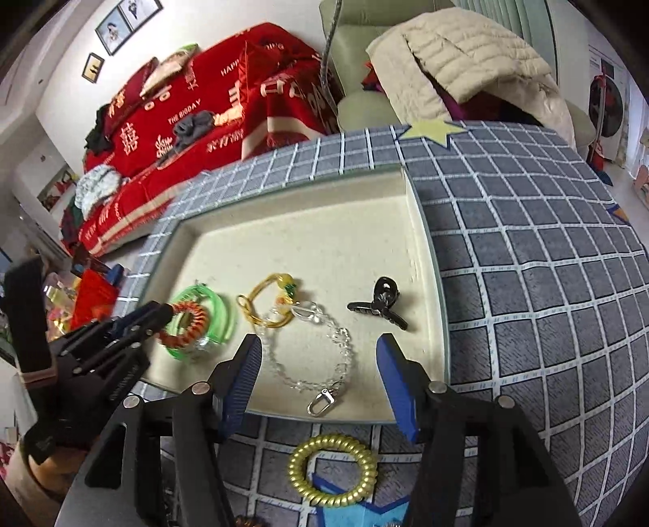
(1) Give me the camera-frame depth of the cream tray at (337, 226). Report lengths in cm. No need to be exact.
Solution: Depth: 24 cm.
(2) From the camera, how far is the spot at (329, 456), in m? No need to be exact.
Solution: About 0.13 m from the camera.
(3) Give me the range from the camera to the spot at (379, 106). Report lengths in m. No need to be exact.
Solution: It's 0.53 m away.
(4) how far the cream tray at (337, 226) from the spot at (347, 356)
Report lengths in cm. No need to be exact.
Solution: They're about 13 cm apart.
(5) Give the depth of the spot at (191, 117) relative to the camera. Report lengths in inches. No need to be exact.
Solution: Roughly 43 in.
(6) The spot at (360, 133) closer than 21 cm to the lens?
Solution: no
